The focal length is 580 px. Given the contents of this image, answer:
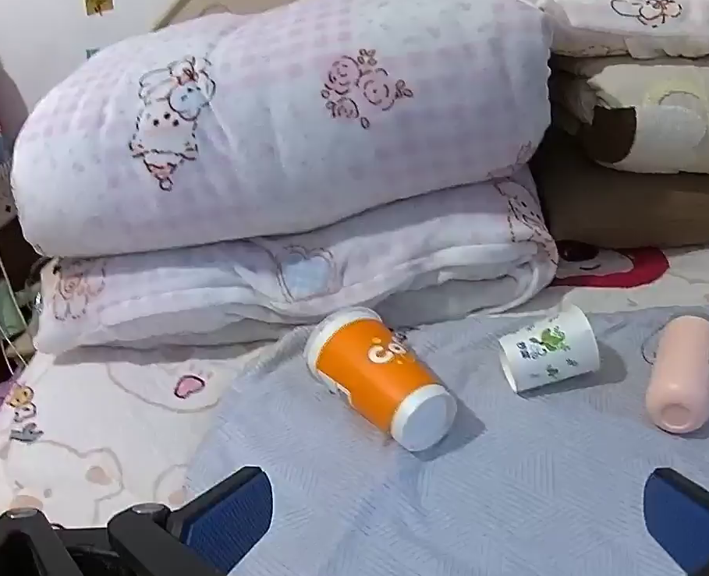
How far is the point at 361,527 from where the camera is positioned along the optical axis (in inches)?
16.64

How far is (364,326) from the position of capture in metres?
0.530

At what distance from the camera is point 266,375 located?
0.614 metres

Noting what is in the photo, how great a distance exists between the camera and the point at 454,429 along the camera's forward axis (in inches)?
19.57

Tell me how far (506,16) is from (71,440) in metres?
0.644

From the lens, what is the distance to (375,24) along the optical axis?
545mm

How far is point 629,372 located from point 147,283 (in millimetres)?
527

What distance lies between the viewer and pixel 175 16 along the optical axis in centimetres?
102.1

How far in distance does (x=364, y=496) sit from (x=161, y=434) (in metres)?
0.255

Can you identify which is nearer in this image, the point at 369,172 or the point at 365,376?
the point at 365,376

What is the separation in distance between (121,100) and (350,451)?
0.447m

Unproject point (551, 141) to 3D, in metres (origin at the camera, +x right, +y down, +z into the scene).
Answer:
(0.262, -0.204, 0.745)

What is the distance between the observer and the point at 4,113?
1257 mm

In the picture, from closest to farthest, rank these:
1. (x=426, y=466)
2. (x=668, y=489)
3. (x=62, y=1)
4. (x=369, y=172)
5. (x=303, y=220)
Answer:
(x=668, y=489), (x=426, y=466), (x=369, y=172), (x=303, y=220), (x=62, y=1)

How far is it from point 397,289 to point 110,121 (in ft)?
1.214

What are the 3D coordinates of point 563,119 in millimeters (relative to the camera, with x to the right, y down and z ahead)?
(261, -222, 693)

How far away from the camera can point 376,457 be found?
0.487m

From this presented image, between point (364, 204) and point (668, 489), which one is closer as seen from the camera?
point (668, 489)

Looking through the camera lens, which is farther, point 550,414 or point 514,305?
point 514,305

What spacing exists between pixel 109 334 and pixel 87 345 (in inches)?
3.80

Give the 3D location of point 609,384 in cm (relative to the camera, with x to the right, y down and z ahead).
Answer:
(23.6, 8.9, 50.0)

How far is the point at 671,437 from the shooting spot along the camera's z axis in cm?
42.6

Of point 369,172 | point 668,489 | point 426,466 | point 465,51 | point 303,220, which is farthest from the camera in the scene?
point 303,220
